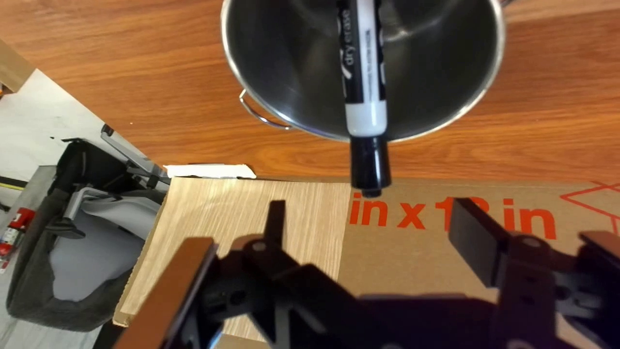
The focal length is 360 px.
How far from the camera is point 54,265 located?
5.298 feet

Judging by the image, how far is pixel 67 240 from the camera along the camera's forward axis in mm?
1648

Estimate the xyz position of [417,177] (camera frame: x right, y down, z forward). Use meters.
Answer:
(0.094, 0.002, 0.309)

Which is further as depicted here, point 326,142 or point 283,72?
point 326,142

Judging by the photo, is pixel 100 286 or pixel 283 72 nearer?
pixel 283 72

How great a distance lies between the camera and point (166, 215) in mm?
400

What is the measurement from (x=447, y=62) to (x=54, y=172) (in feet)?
10.01

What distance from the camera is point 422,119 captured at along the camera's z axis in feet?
0.49

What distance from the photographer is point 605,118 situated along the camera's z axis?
0.21m

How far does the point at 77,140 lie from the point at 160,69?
88.66 inches

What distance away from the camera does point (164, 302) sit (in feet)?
0.29

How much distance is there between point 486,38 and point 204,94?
0.669ft

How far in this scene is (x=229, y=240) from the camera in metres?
0.36

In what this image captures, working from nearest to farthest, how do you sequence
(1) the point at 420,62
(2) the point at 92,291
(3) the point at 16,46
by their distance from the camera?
(1) the point at 420,62
(3) the point at 16,46
(2) the point at 92,291

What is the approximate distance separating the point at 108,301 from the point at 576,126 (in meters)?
2.13

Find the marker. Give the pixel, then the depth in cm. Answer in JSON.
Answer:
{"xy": [366, 63], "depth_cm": 13.5}

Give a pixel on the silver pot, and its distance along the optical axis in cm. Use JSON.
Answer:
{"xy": [295, 85], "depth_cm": 17.1}

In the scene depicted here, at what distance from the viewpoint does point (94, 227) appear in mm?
1737

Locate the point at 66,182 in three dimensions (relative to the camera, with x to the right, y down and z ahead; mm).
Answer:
(-1331, 37, 1941)
